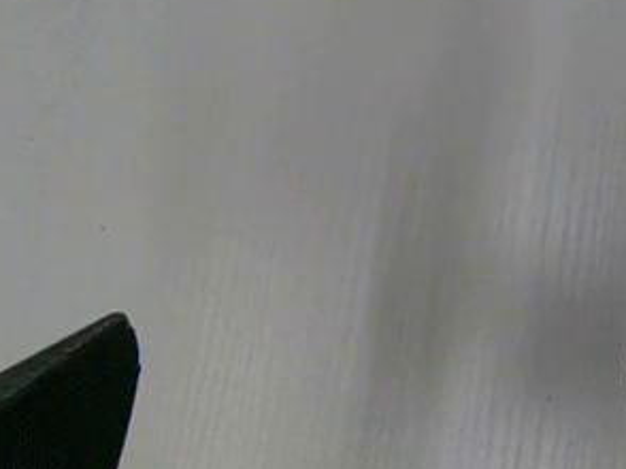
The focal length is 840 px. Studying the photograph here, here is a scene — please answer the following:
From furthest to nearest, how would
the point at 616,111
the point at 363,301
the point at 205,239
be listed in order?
1. the point at 205,239
2. the point at 363,301
3. the point at 616,111

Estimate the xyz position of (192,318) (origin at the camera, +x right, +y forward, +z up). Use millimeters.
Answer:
(-41, 293, -29)

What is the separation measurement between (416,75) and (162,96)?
0.302 feet

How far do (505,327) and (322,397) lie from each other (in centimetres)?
6.5

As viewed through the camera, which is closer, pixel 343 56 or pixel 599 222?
pixel 599 222

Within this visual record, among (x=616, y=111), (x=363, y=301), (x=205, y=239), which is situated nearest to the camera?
(x=616, y=111)

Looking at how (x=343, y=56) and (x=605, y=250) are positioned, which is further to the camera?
(x=343, y=56)

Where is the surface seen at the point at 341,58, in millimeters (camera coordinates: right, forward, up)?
(10, 274, 57)

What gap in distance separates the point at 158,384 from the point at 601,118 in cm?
17.4

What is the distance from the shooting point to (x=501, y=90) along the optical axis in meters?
0.25

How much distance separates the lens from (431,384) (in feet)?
0.86

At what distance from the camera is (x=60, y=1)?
0.32 metres

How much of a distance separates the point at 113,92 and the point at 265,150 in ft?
0.21

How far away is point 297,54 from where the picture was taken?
0.917ft

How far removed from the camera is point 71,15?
0.31 m

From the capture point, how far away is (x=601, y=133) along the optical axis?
242mm

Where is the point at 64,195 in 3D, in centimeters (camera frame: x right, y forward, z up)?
(-9.0, 31.4, 1.4)

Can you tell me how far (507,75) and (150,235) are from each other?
13.5 cm

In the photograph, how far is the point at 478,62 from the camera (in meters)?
0.26

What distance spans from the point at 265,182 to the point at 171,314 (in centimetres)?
5.8

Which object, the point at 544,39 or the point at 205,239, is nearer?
the point at 544,39

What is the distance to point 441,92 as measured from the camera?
26.1 centimetres

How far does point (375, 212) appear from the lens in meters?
0.27
